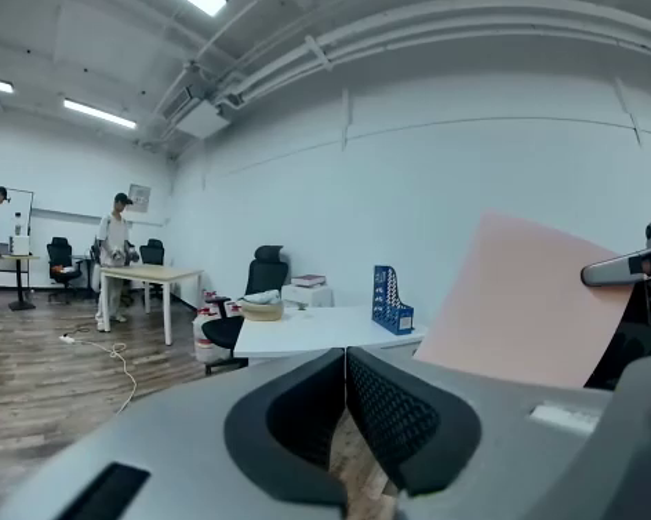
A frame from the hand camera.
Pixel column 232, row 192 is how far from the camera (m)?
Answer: 2.69
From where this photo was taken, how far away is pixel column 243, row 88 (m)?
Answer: 1.76
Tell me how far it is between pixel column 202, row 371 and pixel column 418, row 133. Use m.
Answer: 2.77
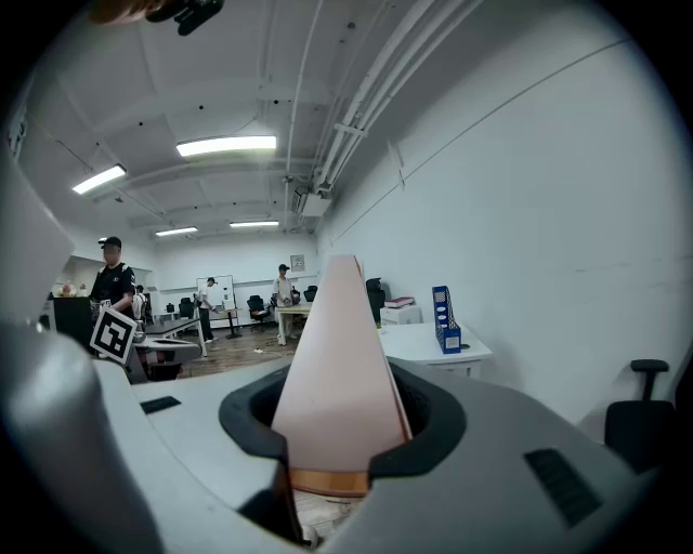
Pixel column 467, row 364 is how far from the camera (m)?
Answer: 0.62
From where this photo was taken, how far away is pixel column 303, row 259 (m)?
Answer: 5.73
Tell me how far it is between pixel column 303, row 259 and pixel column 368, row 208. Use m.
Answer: 3.91
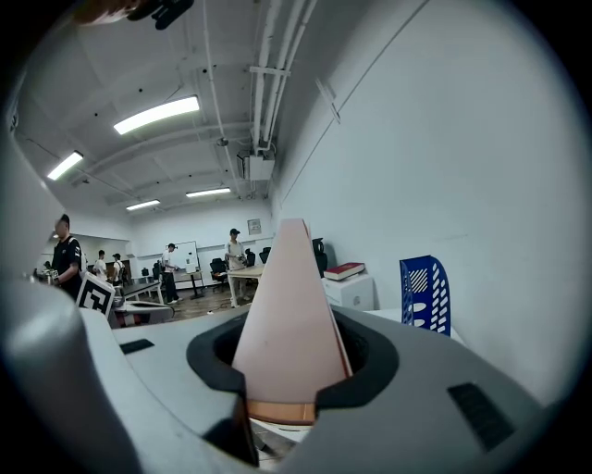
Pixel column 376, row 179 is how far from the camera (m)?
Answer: 0.78
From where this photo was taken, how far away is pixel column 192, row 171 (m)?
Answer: 3.16
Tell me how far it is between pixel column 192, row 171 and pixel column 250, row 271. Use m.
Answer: 3.17
